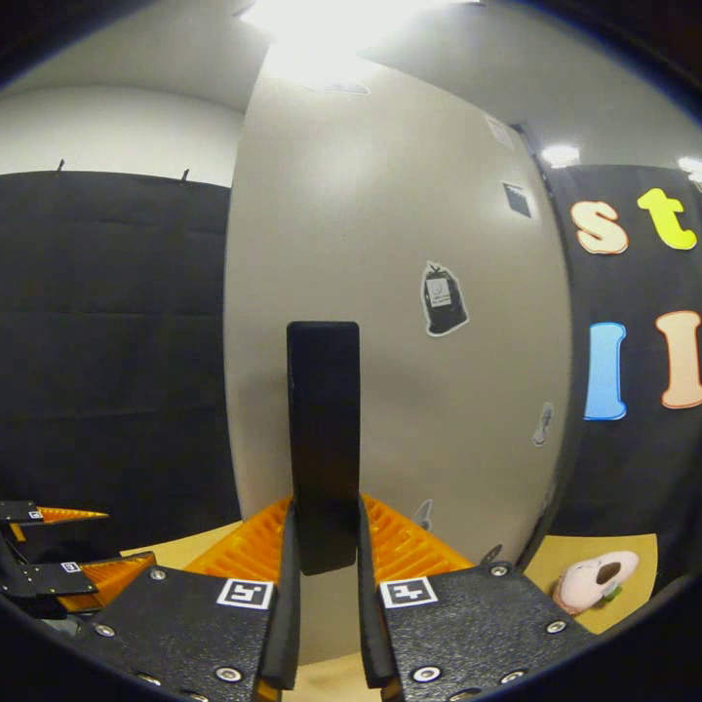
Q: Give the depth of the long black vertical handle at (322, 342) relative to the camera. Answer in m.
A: Close to 0.117m.
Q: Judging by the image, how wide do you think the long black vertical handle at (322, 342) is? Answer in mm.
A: Around 28mm across.
